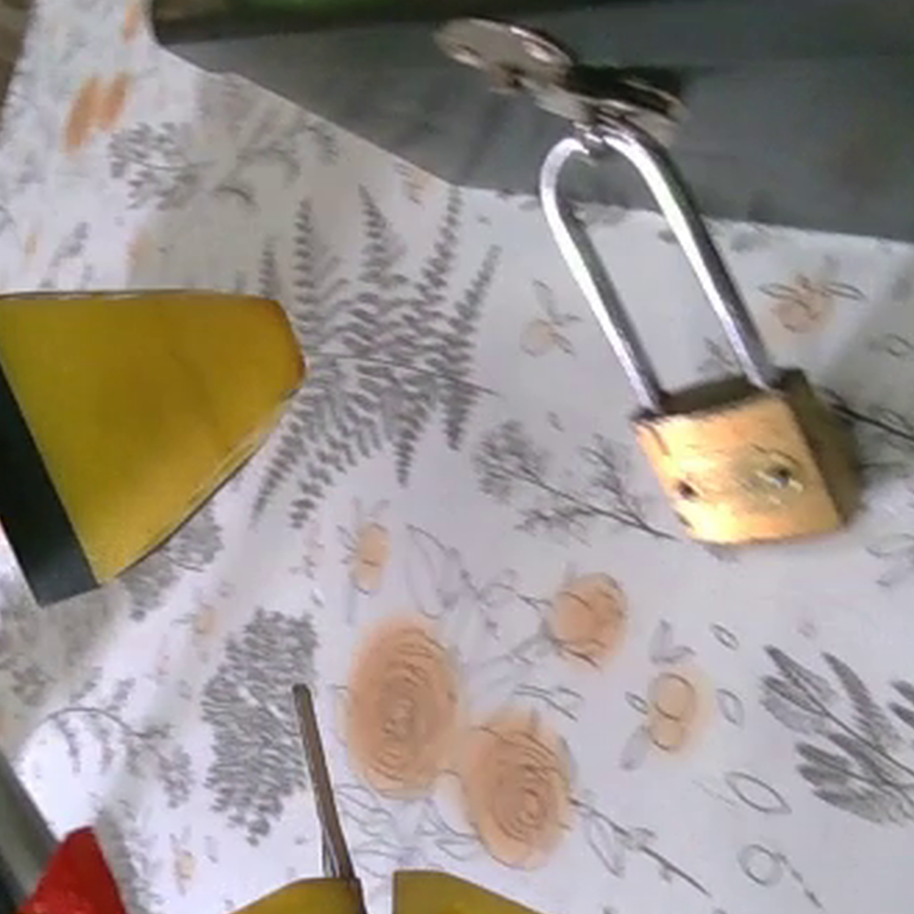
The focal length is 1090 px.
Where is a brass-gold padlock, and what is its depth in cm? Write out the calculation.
Pixel: (751, 459)
Edges: (575, 133), (797, 536)
Span in the image = sqrt((797 - 575)^2 + (536 - 133)^2) = 460 px
Real span: about 7.2 cm
Depth = focal length * real span / span in the image = 1090 * 7.2 / 460 = 17.1 cm
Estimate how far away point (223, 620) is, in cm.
32.4
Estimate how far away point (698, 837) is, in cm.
18.5
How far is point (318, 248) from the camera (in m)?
0.324
